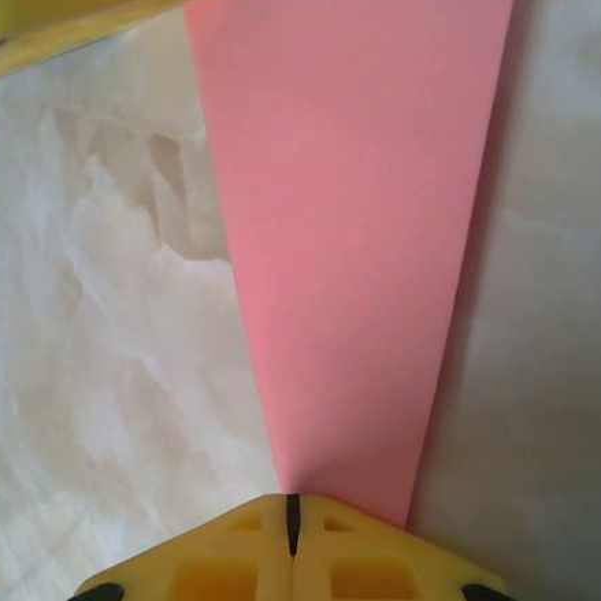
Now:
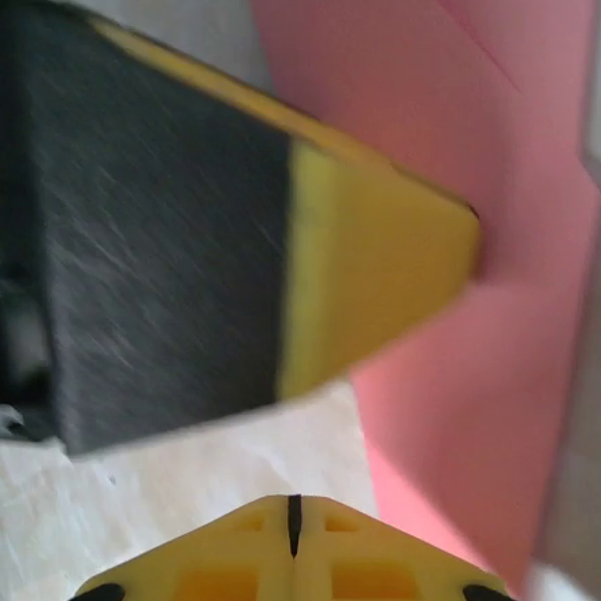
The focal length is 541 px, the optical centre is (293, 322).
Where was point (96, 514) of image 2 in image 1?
out of view
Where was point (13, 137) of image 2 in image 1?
out of view
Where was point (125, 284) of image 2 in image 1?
out of view
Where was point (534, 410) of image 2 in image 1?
[426, 270]
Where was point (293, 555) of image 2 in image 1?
on the gripper
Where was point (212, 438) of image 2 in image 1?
[88, 344]
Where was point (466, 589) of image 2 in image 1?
on the gripper
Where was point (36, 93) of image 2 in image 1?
out of view
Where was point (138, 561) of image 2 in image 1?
on the gripper
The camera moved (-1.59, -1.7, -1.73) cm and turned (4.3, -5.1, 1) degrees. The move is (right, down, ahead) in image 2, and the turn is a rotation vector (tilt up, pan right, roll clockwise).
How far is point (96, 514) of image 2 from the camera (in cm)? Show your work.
In image 1: out of view, so can't triangulate
Estimated depth ≈ 21.6 cm
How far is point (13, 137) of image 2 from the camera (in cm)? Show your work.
In image 1: out of view, so can't triangulate
Estimated depth ≈ 6.5 cm
